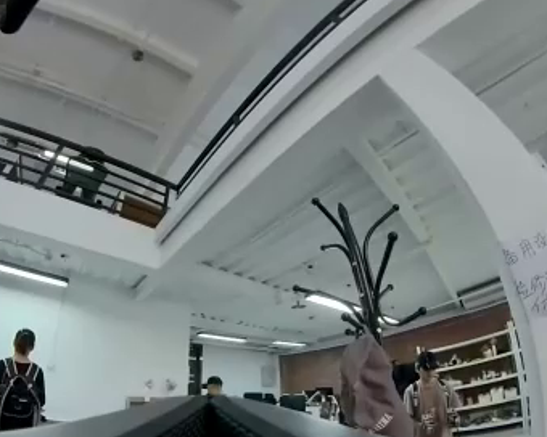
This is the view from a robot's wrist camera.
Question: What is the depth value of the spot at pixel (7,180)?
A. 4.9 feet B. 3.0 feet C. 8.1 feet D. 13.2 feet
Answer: A

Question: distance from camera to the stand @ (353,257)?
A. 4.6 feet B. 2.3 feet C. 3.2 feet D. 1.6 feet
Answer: B

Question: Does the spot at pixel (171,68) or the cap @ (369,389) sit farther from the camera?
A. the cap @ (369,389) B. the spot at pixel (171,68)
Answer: B

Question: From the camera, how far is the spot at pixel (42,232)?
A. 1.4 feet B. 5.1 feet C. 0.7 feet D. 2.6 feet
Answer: B

